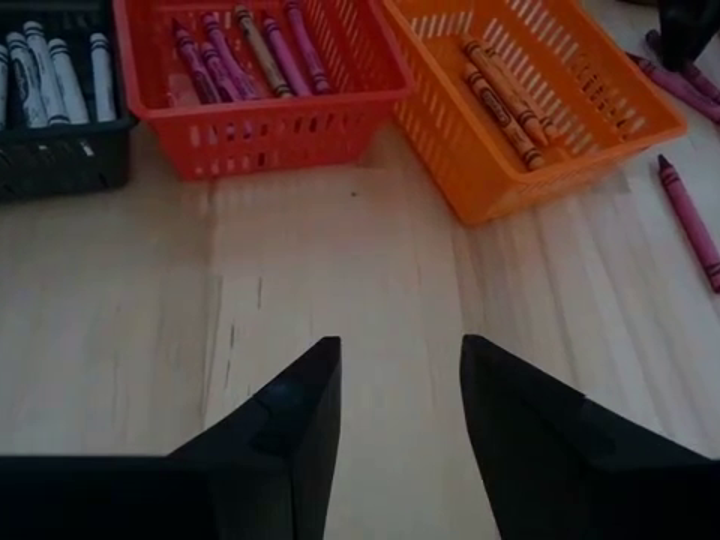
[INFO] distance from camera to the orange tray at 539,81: 11.5 inches
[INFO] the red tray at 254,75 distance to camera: 10.4 inches
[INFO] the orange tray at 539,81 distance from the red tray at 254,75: 6.6 inches
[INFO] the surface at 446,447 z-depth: 7.6 inches
